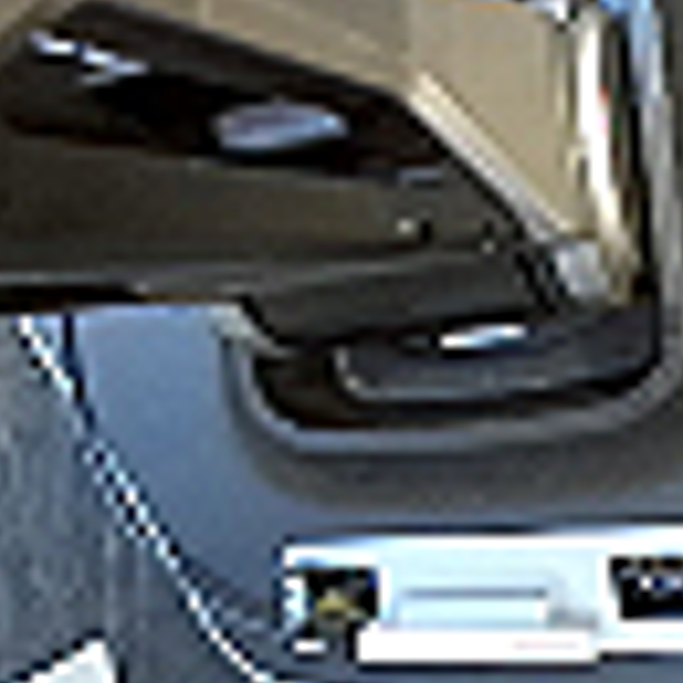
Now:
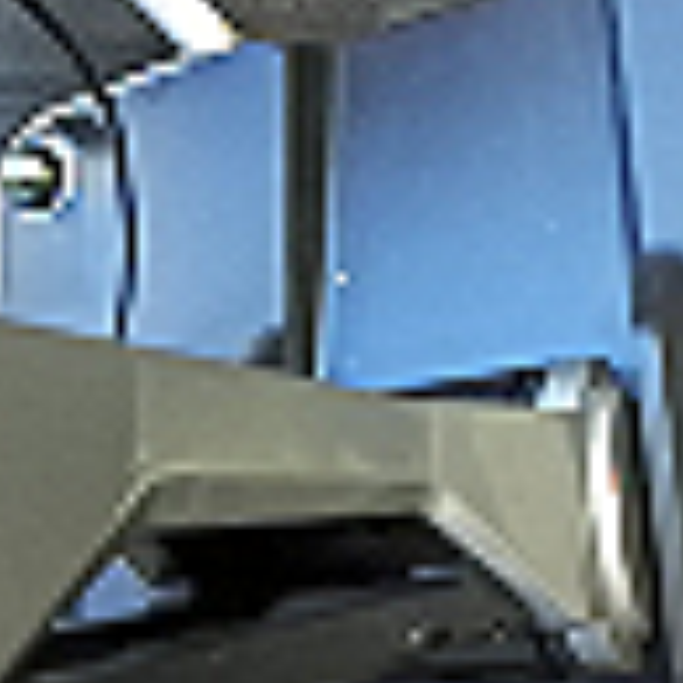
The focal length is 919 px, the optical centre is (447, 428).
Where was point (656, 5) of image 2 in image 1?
out of view
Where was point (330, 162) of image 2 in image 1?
out of view
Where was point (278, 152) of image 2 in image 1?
out of view
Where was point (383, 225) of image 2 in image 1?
out of view
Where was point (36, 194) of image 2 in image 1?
out of view
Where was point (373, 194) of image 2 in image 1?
out of view
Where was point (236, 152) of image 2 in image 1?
out of view
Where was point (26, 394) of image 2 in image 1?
out of view
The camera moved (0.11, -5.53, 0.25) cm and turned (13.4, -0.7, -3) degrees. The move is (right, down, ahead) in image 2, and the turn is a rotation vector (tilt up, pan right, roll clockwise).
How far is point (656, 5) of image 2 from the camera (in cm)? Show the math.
In image 1: out of view, so can't triangulate
Depth ≈ 44.2 cm
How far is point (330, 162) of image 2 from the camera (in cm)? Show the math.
In image 1: out of view, so can't triangulate
Depth ≈ 53.8 cm
